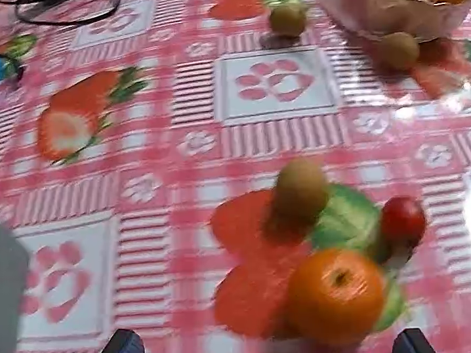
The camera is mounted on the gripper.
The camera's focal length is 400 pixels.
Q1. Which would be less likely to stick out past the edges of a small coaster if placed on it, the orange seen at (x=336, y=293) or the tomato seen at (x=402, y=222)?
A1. The tomato

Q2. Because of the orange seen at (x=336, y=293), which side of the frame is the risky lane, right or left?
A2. Right

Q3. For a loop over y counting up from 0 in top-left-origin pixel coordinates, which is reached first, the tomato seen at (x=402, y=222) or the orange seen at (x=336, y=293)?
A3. The tomato

